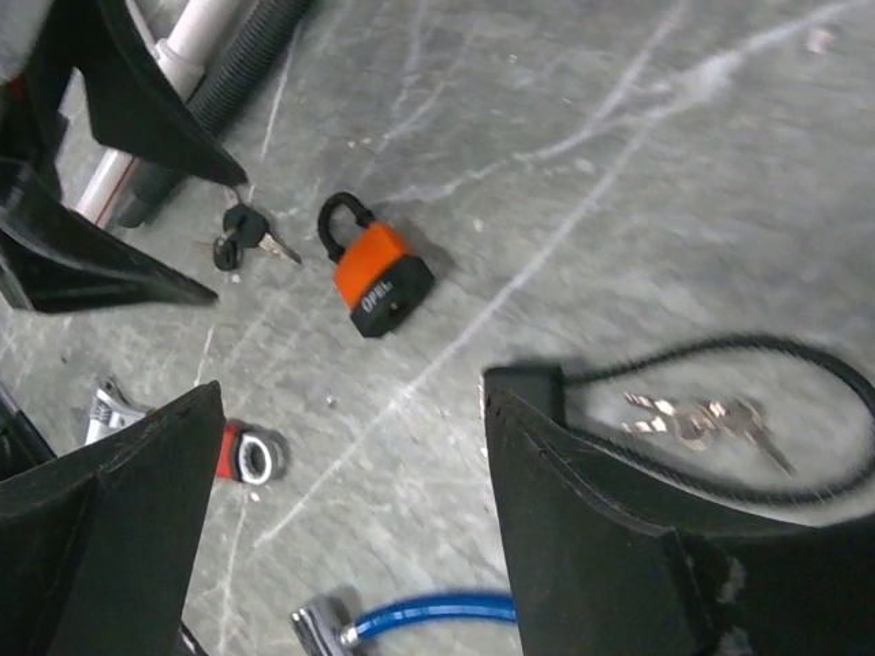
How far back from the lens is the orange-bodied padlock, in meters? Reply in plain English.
About 0.288 meters from the camera.
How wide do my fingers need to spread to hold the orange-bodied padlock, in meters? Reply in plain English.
About 0.042 meters.
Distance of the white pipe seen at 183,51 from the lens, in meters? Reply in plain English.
The depth is 0.381 meters.
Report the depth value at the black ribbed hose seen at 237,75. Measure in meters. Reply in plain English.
About 0.358 meters from the camera.
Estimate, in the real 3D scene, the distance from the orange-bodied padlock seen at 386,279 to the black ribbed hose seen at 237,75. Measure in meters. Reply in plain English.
That's roughly 0.171 meters.
